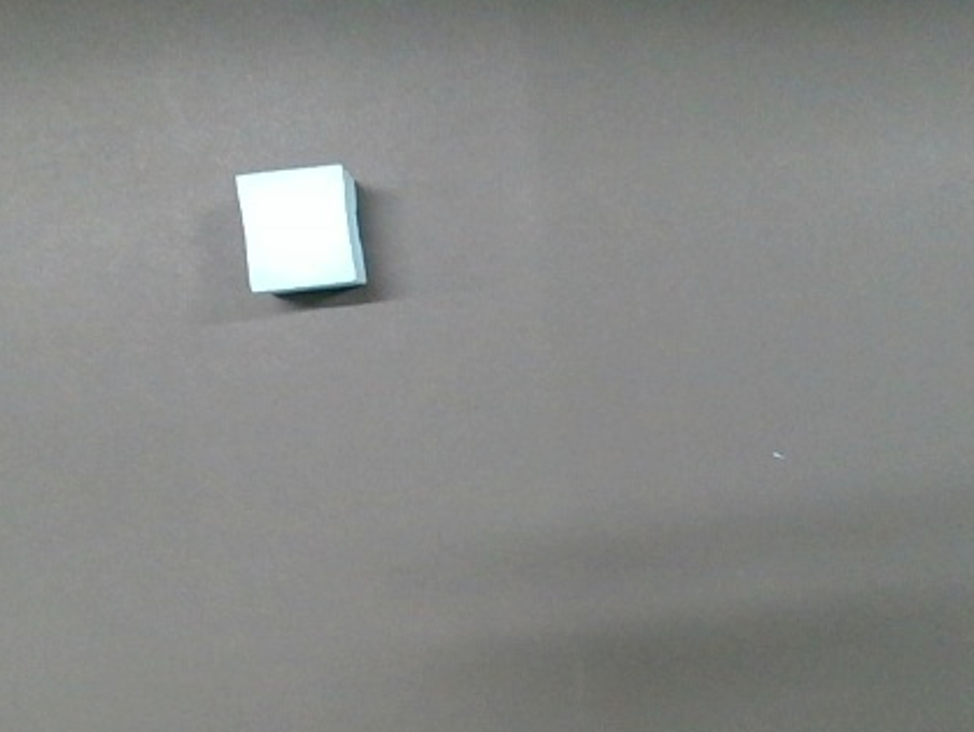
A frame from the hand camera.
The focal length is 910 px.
Question: Quick one: is the light blue block located at (x=301, y=224) under 50 millimeters wide? Write 1 for yes and 0 for no.
Answer: 0

Question: What distance is the light blue block located at (x=301, y=224) from the camera at? Measure in millimeters. Roughly is fine.
Answer: 488 millimeters

